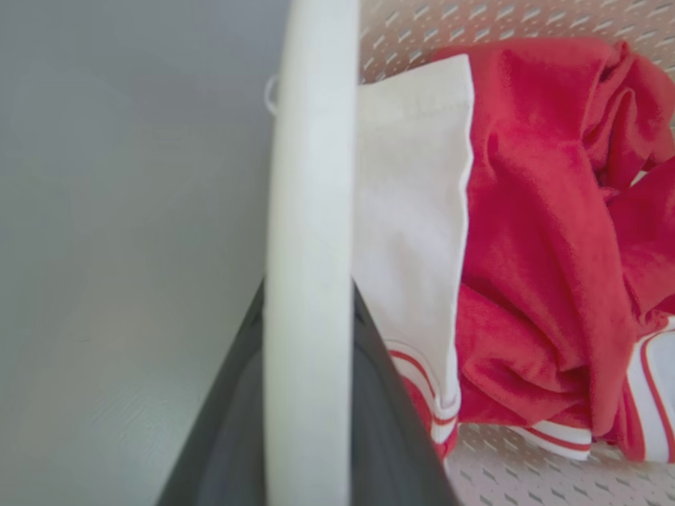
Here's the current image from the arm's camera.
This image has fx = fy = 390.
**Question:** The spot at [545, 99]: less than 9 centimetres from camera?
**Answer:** no

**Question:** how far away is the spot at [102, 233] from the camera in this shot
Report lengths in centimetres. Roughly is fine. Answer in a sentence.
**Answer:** Judging by eye, the spot at [102, 233] is 23 centimetres from the camera.

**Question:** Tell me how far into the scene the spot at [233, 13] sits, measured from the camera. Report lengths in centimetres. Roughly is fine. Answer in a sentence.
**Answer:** From where the picture was taken, the spot at [233, 13] is about 24 centimetres away.

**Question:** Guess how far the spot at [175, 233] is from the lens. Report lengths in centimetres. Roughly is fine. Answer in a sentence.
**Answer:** The range from the camera to the spot at [175, 233] is 24 centimetres.

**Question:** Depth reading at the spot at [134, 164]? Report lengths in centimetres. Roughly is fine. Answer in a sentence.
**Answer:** The spot at [134, 164] lies at roughly 23 centimetres from the camera.

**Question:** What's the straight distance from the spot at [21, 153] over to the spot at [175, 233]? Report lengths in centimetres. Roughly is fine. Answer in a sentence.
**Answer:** As the crow flies, the spot at [21, 153] to the spot at [175, 233] is 10 centimetres.

